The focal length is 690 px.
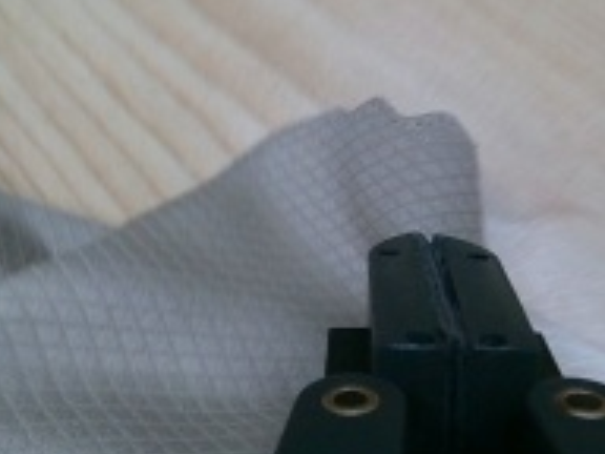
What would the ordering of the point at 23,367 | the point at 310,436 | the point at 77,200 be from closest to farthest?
the point at 310,436
the point at 23,367
the point at 77,200

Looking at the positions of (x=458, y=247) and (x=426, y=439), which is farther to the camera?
(x=458, y=247)

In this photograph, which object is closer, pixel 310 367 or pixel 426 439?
pixel 426 439

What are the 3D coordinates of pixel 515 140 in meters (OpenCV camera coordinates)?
(0.044, -0.018, 0.139)

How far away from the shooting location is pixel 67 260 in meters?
0.105

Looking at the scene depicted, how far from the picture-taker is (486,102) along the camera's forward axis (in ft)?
0.472

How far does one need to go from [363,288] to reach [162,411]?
3.5 centimetres

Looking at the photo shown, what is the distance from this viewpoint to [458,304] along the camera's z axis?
84 mm

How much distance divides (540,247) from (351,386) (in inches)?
2.79

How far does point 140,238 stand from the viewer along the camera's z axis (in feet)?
0.360

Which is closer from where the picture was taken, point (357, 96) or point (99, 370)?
point (99, 370)

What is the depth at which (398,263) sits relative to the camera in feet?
0.313

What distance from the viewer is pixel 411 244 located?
10.0 centimetres

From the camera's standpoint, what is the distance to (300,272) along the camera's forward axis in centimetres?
10.8

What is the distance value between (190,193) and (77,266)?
2.8 centimetres

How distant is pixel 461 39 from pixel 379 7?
0.81 inches

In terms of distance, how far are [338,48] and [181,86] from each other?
35 millimetres

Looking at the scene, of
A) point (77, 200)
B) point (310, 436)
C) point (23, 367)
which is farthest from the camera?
point (77, 200)

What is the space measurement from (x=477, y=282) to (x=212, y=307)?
0.039 meters

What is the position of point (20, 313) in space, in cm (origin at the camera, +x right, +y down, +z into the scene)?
(-3.9, 1.2, 10.0)

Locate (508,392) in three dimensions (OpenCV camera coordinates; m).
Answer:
(0.023, 0.019, 0.074)

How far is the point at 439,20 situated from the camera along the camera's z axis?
0.509ft

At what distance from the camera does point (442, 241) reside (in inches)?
4.05
